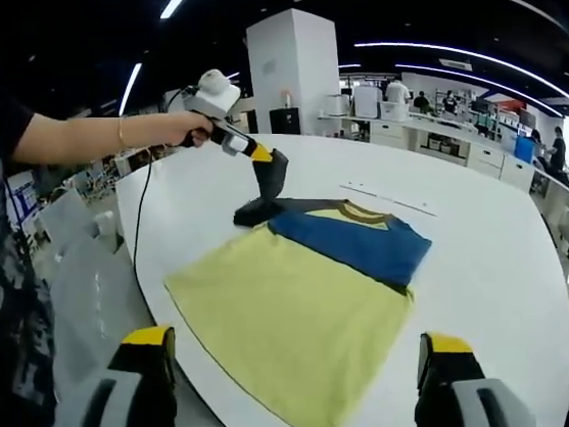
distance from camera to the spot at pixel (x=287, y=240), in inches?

It's roughly 16.2 inches from the lens.

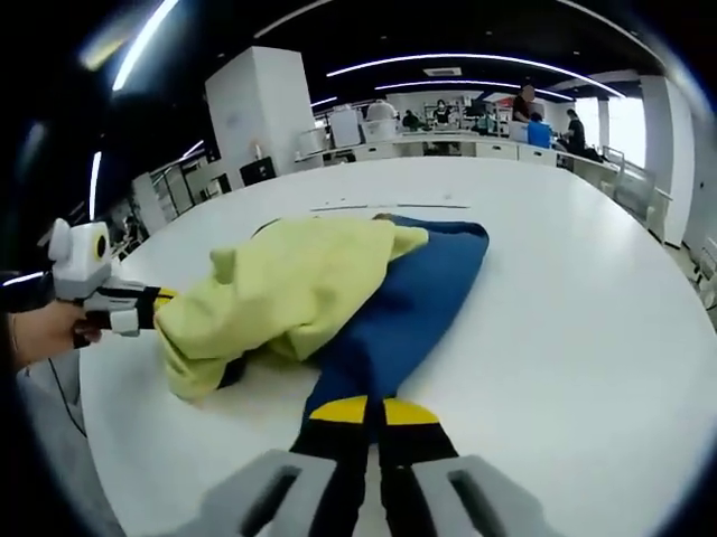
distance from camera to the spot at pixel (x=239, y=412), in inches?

It's roughly 5.0 inches from the lens.

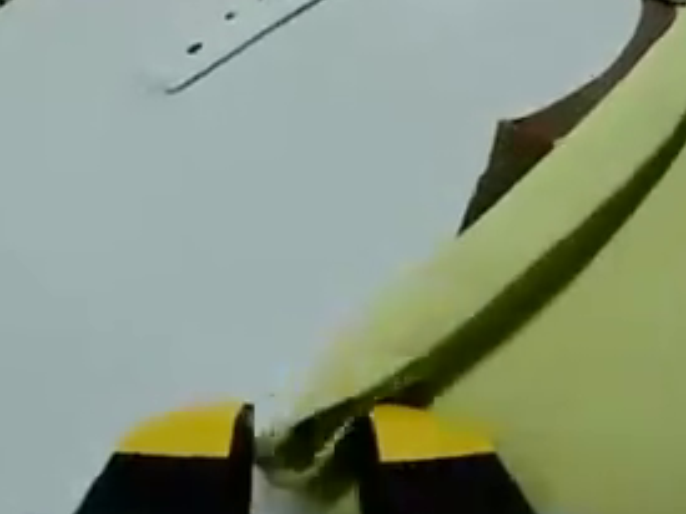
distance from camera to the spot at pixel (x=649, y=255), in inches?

It's roughly 5.2 inches from the lens.

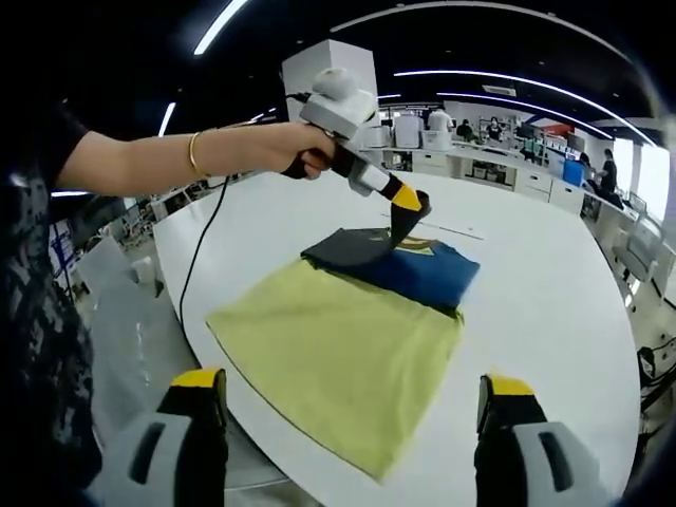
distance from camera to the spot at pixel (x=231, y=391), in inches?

It's roughly 9.0 inches from the lens.

